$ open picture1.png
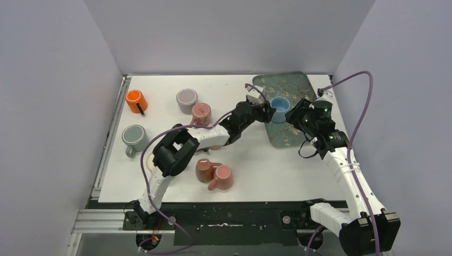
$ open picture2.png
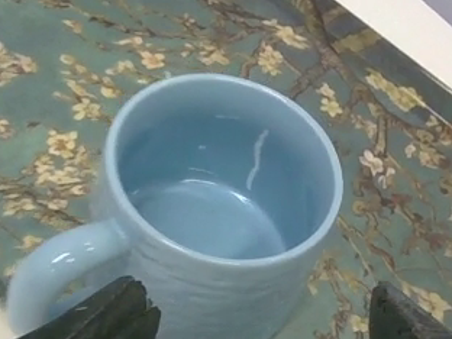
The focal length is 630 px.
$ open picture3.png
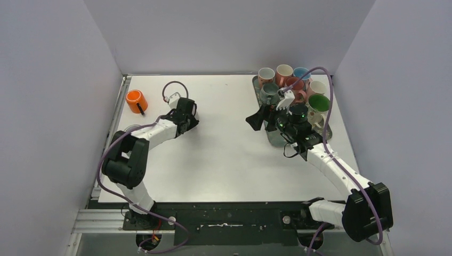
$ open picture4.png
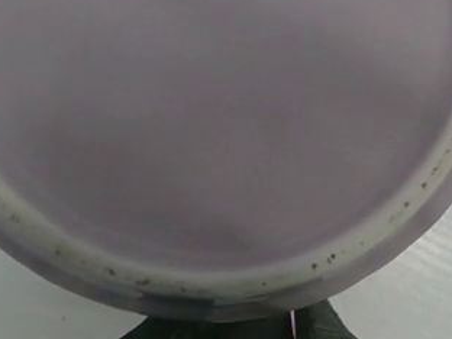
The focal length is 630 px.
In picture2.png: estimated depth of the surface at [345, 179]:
36.3cm
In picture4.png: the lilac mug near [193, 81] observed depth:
10.7cm
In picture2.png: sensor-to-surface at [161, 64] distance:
38.5cm
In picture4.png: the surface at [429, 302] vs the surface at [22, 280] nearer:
the surface at [22, 280]
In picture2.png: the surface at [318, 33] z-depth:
44.4cm
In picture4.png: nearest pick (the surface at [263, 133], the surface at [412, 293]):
the surface at [263, 133]
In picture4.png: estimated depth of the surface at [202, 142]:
10.6cm
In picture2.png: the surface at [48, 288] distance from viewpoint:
21.4cm
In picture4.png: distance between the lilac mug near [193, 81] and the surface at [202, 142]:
1.0cm
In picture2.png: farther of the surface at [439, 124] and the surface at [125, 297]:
the surface at [439, 124]
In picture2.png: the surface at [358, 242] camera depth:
33.8cm
